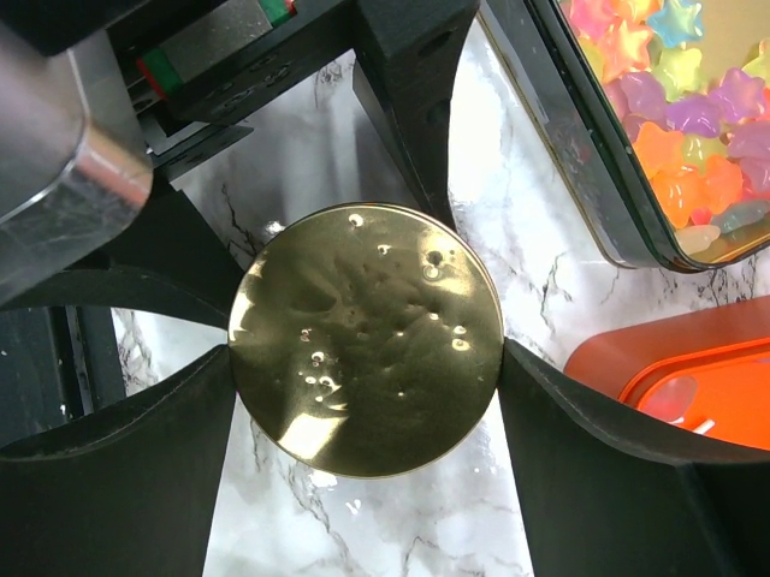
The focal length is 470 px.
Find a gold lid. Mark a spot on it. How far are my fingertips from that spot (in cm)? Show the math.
Where the fingertips would meet: pixel (368, 353), depth ≈ 14.9 cm
Gold lid: pixel (365, 335), depth ≈ 13.7 cm
Ahead = object depth - fingertip depth = 13.7 - 14.9 = -1.2 cm
Right of the fingertips ≈ -0.1 cm
Down from the fingertips ≈ -0.7 cm
Straight-line distance = √(ahead² + right² + down²) = √((-1.2)² + (-0.1)² + (-0.7)²) = 1.4 cm
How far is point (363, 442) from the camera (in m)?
0.139
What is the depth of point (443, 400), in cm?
13.7
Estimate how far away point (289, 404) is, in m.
0.140
